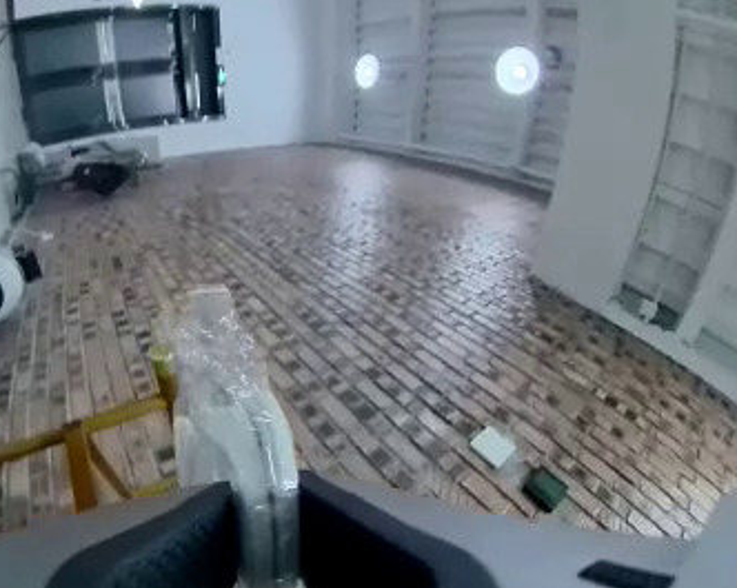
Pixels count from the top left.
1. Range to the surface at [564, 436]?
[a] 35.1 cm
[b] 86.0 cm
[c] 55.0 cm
[b] 86.0 cm
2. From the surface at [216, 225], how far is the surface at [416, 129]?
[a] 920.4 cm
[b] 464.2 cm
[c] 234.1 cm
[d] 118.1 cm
[b] 464.2 cm
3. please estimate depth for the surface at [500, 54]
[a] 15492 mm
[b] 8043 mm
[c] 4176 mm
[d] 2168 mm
[c] 4176 mm
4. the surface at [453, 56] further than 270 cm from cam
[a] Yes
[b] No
[a] Yes
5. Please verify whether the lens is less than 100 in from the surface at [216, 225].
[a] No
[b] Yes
[b] Yes
